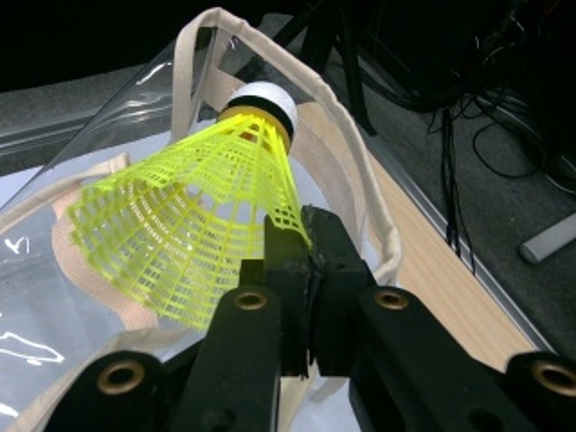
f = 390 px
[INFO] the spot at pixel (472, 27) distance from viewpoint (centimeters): 130
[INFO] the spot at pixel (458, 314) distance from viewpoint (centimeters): 40
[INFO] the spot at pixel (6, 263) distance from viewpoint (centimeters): 28
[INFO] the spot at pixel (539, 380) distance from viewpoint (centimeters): 6
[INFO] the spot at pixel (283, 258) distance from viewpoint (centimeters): 8
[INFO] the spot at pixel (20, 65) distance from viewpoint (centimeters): 96
